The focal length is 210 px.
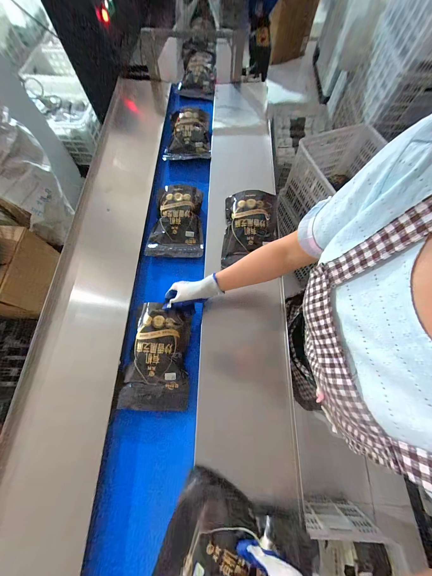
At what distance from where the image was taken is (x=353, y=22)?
1077 millimetres

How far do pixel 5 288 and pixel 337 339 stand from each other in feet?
4.315

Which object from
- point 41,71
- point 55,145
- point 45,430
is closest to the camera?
point 45,430

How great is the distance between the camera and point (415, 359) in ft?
0.588

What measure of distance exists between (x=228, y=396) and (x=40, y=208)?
1208 mm

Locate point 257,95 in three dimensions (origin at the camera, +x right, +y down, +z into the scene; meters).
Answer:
(0.194, -0.895, 0.985)

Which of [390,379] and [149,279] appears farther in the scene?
[149,279]

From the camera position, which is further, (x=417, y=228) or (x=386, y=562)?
(x=386, y=562)

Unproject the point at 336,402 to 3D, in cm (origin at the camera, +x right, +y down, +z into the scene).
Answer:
(14.0, 13.2, 24.4)

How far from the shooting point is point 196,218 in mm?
668

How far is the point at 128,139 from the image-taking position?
123.0 cm

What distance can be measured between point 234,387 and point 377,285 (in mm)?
757

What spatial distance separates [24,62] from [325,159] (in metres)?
2.133

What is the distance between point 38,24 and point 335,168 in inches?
79.63

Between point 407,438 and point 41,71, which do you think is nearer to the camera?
point 407,438

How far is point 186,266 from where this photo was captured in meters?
0.620

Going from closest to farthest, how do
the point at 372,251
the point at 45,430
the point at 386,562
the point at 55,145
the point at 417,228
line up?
1. the point at 417,228
2. the point at 372,251
3. the point at 45,430
4. the point at 386,562
5. the point at 55,145

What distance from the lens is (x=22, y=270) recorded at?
1.038m

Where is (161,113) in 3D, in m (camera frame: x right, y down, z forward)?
(-0.287, -0.918, 1.111)

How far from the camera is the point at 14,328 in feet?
4.035

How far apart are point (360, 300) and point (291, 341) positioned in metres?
0.336

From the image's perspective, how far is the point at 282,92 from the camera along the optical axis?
2.025m

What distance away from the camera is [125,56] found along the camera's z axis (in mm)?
863
